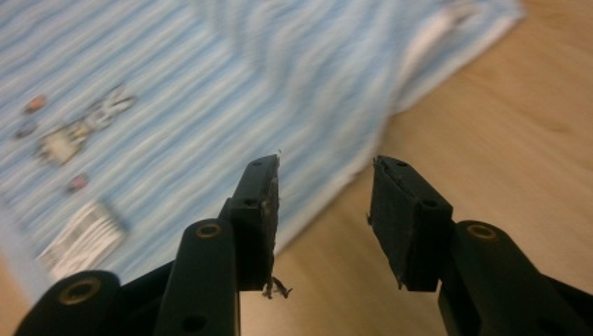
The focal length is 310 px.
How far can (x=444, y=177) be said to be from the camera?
164mm

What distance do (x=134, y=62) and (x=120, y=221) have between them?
0.100 m

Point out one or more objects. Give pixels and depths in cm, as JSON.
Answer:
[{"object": "striped towel", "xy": [174, 91], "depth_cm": 18.3}]

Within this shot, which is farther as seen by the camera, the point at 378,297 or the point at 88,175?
the point at 88,175

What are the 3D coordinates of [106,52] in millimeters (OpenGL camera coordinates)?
(-121, 74, -194)

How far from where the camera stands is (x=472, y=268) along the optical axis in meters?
0.060

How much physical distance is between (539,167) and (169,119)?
20.8 centimetres

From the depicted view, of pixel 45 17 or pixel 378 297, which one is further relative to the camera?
pixel 45 17

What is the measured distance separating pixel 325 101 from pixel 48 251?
0.560 ft

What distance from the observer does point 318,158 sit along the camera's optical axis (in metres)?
0.169

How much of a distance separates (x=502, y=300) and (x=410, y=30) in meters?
0.181

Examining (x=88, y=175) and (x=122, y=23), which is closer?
(x=88, y=175)

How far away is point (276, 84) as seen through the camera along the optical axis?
182 millimetres

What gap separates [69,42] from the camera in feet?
0.645

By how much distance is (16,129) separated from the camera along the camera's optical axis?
18.0cm

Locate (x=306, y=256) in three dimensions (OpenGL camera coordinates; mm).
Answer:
(6, -45, -154)

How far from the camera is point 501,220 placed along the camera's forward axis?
15.6cm

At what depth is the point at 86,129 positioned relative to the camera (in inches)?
7.02
